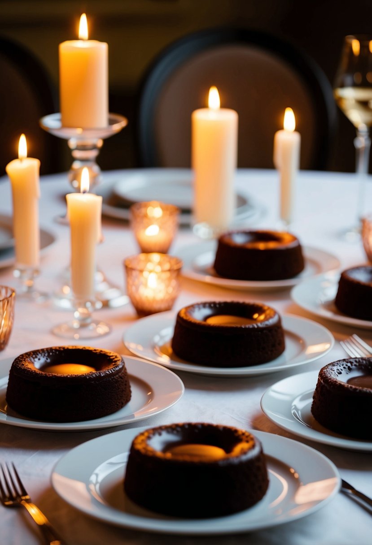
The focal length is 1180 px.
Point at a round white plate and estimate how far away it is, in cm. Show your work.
Pixel: (113, 506)
Opposite edges: (52, 482), (338, 489)
Span in the image = √((338 − 52)² + (489 − 482)²) = 286 px
Actual span ≈ 22.8 cm
Distance from the camera = focal length × actual span / span in the image = 1180 × 22.8 / 286 = 94.1 cm
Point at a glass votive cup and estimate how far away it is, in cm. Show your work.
Pixel: (152, 282)
Opposite edges: (149, 314), (155, 252)
Span in the image = √((155 − 149)² + (314 − 252)²) = 62 px
Actual span ≈ 6.8 cm
Distance from the camera = focal length × actual span / span in the image = 1180 × 6.8 / 62 = 129.4 cm
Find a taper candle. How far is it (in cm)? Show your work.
Pixel: (25, 206)
Opposite edges: (23, 134), (28, 267)
Span in the image = √((28 − 23)² + (267 − 134)²) = 133 px
Actual span ≈ 14.8 cm
Distance from the camera = focal length × actual span / span in the image = 1180 × 14.8 / 133 = 131.3 cm
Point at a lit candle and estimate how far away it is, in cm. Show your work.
Pixel: (214, 162)
Opposite edges: (214, 87), (215, 229)
Span in the image = √((215 − 214)² + (229 − 87)²) = 142 px
Actual span ≈ 18.4 cm
Distance from the camera = focal length × actual span / span in the image = 1180 × 18.4 / 142 = 152.9 cm
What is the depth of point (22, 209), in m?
1.311
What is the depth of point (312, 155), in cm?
217.4
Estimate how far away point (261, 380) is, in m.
1.152
